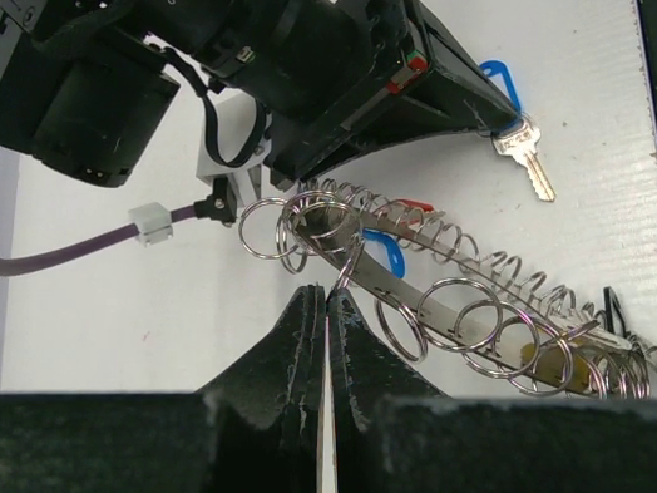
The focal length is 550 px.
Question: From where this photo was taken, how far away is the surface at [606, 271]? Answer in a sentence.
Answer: The surface at [606, 271] appears at a camera distance of 265 mm.

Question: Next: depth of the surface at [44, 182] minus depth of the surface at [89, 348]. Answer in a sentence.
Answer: Taking the surface at [89, 348] as the reference, the surface at [44, 182] is farther away by 110 mm.

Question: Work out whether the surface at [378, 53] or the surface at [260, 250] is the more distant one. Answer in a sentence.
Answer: Depth comparison of the surface at [378, 53] and the surface at [260, 250]: the farther is the surface at [260, 250].

